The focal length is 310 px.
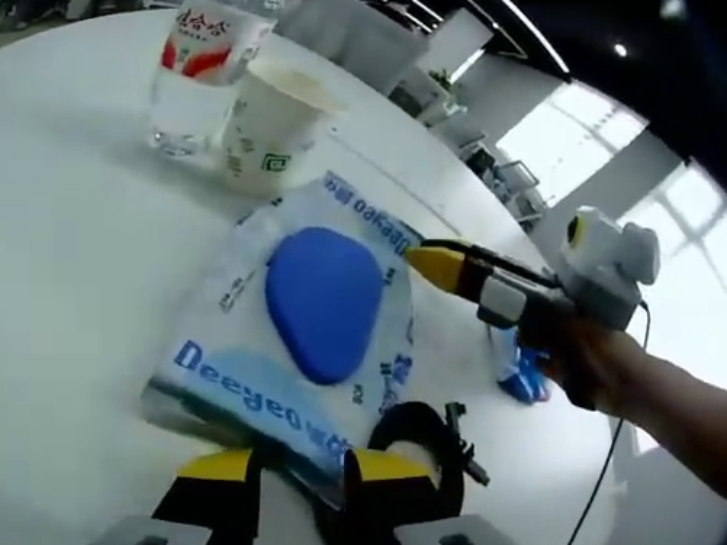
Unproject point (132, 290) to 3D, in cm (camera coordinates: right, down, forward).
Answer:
(-11.4, 0.7, 12.2)

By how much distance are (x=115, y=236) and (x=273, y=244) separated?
0.313 feet

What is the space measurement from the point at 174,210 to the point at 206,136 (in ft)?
0.244

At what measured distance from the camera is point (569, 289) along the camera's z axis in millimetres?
178

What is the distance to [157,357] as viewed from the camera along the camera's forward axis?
114 mm

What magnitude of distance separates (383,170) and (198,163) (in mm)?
207

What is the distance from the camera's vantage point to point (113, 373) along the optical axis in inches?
3.83

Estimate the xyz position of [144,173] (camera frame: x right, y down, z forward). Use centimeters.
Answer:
(-14.2, -7.1, 15.9)

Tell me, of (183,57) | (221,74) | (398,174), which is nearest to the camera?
(183,57)

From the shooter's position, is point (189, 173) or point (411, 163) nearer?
point (189, 173)

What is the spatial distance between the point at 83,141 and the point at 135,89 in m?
0.099

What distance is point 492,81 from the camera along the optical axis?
335.9 centimetres

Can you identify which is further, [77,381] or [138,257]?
[138,257]

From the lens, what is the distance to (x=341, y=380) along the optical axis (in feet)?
0.502

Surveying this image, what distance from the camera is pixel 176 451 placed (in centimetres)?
9.7

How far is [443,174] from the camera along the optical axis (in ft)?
1.512

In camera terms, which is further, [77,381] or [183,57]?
[183,57]

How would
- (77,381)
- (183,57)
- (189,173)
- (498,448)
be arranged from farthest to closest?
(498,448), (189,173), (183,57), (77,381)

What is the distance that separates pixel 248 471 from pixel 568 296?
0.698ft

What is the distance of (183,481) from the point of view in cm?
6.2

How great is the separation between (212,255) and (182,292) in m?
0.030

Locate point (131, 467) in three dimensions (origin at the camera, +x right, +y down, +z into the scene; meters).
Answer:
(-0.095, 0.080, 0.081)

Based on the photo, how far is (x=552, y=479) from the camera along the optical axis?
24.3 cm
